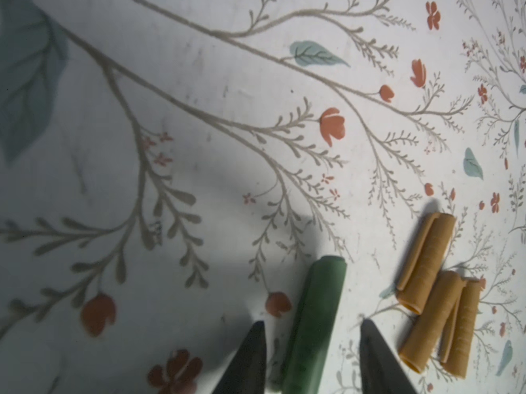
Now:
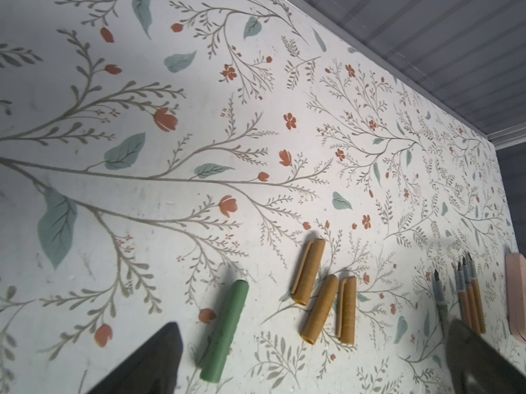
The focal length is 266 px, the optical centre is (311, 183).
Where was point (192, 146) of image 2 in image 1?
[291, 1]
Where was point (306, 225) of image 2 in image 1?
[428, 188]
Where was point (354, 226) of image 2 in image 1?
[482, 206]
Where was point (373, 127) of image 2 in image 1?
[524, 67]
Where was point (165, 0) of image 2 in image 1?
out of view
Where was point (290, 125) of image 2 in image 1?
[432, 23]
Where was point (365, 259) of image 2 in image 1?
[485, 256]
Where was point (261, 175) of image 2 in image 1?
[384, 90]
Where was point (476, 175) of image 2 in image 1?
out of view
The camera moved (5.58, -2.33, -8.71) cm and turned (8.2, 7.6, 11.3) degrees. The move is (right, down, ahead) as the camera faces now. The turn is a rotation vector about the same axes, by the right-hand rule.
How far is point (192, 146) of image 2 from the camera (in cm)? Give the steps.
In image 1: (291, 1)
Lens distortion: small, but non-square pixels can throw off triangulation
Depth by eye ≈ 20.1 cm
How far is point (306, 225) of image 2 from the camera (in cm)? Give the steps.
In image 1: (428, 188)
Lens distortion: small
Corrected for the turn = (428, 188) rotated by (-8.2, -7.6, -11.3) degrees = (391, 206)
Disparity in x = 391 - 306 = 85 px
Pixels from centre = 391 - 311 = 80 px
Depth = (focal length · move right - pixels from centre · move ahead) / disparity = (266 · 5.58 - 80 · (-8.71)) / 85 = (1484.28 - (-696.8)) / 85 = 2181.08 / 85 = 25.7 cm
